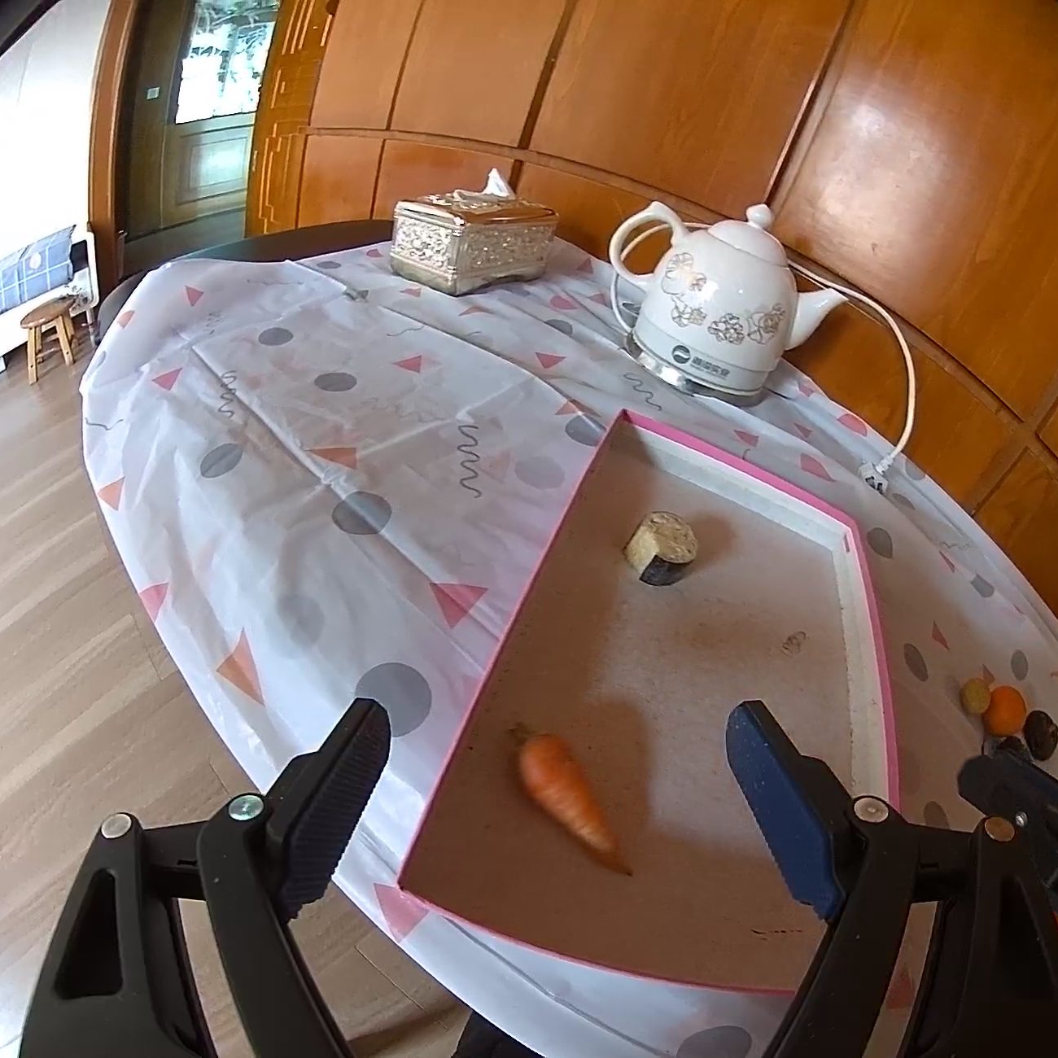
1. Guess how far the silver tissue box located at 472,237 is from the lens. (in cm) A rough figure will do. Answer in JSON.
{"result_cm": 42}
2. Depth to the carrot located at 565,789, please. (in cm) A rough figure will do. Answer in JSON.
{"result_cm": 16}
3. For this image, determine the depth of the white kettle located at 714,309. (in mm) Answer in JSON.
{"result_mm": 376}
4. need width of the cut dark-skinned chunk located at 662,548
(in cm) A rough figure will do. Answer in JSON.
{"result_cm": 3}
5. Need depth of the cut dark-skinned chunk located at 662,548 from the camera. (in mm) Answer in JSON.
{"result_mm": 237}
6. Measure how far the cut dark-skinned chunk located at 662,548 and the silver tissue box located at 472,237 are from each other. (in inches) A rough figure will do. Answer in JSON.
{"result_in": 16}
